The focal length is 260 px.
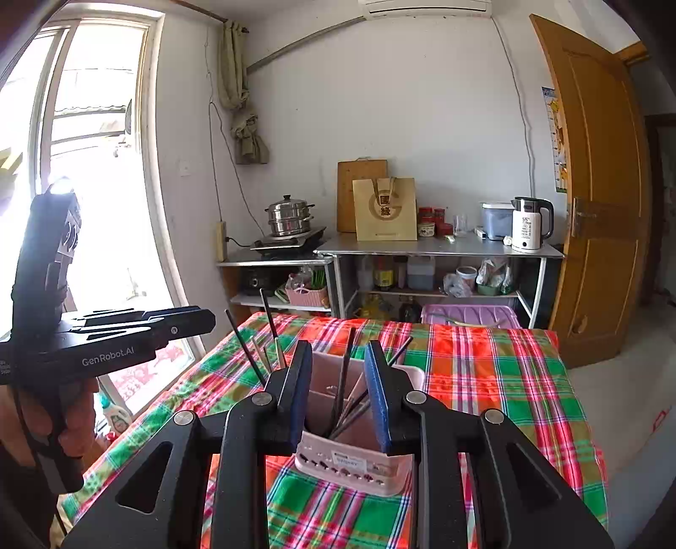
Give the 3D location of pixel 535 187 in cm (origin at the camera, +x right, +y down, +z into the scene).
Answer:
(117.7, -56.9, 112.0)

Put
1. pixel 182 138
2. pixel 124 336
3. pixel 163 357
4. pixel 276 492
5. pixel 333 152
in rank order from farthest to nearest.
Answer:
pixel 163 357 > pixel 333 152 > pixel 182 138 > pixel 276 492 > pixel 124 336

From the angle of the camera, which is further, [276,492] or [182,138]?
[182,138]

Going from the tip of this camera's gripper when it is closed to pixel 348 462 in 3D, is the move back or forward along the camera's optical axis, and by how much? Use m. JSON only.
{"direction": "forward", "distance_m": 0.096}

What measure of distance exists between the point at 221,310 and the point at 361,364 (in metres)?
1.43

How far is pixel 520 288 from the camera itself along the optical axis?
122.7cm

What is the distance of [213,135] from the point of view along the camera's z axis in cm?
126.0

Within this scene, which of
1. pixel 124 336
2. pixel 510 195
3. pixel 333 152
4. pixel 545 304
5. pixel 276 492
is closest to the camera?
pixel 124 336

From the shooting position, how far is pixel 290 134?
149.5 cm

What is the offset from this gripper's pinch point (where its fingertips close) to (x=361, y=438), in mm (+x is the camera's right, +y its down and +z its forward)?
(28, 140, 129)

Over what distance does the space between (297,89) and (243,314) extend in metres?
1.54

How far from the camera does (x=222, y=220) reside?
144.7 cm

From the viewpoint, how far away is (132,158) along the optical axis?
3.181 feet

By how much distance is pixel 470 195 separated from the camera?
4.241ft

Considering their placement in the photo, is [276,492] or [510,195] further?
[510,195]

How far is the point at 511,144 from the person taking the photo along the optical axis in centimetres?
108.1

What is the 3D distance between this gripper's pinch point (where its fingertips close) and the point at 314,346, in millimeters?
434

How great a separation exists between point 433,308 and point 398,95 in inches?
50.11

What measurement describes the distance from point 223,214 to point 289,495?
4.991 feet

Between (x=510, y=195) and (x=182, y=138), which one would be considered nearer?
(x=182, y=138)

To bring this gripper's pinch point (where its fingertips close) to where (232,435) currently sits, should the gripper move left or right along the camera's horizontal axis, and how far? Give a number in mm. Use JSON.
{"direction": "left", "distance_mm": 30}

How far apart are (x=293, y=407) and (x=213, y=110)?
1.73 m

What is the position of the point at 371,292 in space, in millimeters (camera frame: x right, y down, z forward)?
(214, 52, 1552)

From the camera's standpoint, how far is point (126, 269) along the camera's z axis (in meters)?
2.82

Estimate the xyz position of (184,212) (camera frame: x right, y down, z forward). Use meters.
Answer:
(-0.814, -0.385, 1.193)

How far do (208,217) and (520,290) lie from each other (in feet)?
6.07

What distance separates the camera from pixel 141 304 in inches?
109.54
